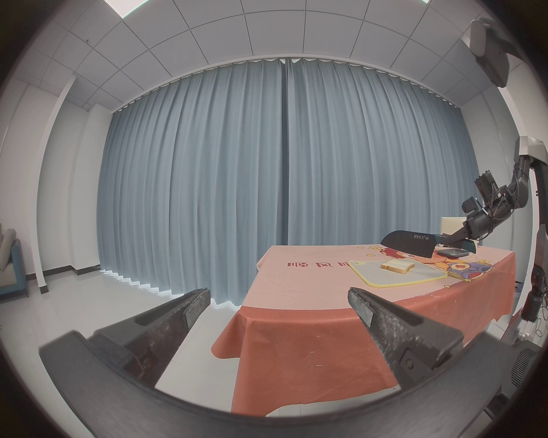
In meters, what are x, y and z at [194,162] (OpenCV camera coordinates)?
(-0.812, -0.579, 1.357)

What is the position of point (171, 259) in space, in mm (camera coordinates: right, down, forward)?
(-1113, 445, 1384)

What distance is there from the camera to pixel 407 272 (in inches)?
12.05

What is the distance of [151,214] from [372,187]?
7.595ft

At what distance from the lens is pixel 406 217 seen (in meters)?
1.189

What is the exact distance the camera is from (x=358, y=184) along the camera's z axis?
4.024 ft

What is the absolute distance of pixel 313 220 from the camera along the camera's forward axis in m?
1.250

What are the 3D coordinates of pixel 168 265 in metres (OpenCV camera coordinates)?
(-1.154, 0.520, 1.372)

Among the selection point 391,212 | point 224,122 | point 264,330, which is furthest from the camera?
point 224,122

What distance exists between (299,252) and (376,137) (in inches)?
57.67

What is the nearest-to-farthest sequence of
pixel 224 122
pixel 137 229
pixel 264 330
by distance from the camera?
1. pixel 264 330
2. pixel 224 122
3. pixel 137 229

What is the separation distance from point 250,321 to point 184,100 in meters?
2.265

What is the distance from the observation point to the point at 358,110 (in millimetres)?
1214

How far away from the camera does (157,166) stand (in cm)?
138.7

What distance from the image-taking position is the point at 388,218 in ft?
3.983

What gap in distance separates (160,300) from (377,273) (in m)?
1.907

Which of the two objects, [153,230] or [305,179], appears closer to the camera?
[305,179]

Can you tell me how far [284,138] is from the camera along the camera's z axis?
4.208 feet

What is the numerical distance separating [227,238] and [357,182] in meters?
1.314

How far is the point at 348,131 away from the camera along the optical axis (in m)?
1.229

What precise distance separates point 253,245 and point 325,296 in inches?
42.14

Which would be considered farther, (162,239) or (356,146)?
(162,239)

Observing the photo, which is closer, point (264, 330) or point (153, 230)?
point (264, 330)
